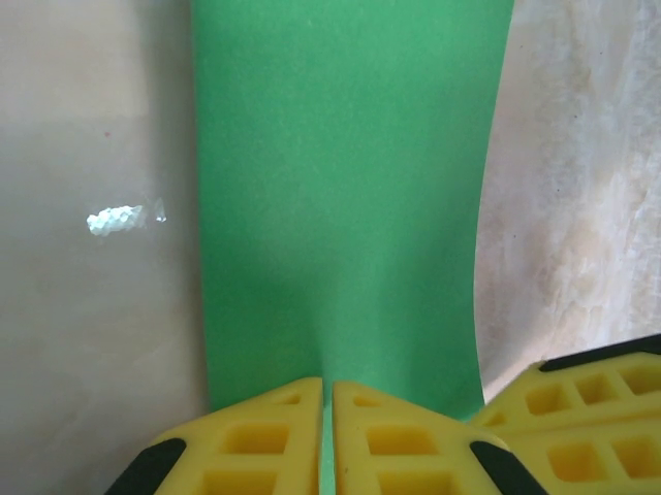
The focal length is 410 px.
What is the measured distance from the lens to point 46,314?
2.39 inches

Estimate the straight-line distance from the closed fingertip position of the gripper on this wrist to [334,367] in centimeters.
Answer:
0.8

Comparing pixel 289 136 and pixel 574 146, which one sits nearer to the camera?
pixel 289 136

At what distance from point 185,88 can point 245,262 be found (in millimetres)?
33

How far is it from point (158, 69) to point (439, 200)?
3.19 inches

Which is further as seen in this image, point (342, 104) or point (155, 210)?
point (342, 104)

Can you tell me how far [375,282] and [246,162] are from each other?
46mm

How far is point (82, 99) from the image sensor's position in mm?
61

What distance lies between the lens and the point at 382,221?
0.104 metres

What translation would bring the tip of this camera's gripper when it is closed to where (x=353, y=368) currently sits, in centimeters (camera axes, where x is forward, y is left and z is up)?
(0.9, -0.7, 0.4)

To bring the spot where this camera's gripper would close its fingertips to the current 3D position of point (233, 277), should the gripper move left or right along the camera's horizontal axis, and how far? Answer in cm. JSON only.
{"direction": "left", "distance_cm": 1.8}

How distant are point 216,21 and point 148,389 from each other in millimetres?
66

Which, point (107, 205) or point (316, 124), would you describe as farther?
point (316, 124)

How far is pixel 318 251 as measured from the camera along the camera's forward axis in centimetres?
9.2

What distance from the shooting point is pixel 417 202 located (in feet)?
0.368

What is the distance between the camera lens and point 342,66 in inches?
3.53

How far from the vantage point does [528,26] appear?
5.64 inches

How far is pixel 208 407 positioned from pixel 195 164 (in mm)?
47

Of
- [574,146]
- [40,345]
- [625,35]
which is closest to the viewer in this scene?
[40,345]

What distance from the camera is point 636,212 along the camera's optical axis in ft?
0.810

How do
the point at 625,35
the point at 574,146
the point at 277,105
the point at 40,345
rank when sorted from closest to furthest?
the point at 40,345 → the point at 277,105 → the point at 574,146 → the point at 625,35

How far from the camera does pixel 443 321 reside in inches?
4.96

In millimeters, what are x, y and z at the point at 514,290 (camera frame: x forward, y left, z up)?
(155, -73, -15)

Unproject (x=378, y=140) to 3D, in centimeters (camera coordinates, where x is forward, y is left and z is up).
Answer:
(10.0, -1.3, 2.7)

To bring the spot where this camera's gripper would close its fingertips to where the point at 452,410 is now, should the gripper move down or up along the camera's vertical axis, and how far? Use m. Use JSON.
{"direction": "down", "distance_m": 0.019}

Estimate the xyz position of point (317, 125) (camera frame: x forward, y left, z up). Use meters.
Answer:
(0.088, 0.001, 0.027)
